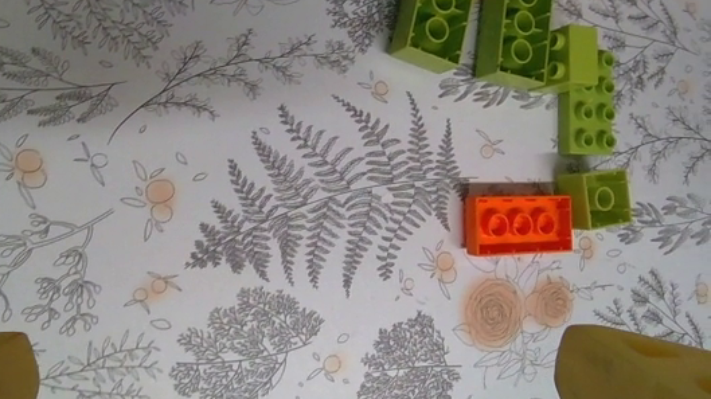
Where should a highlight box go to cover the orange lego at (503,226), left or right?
right
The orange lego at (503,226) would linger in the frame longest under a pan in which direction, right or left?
right
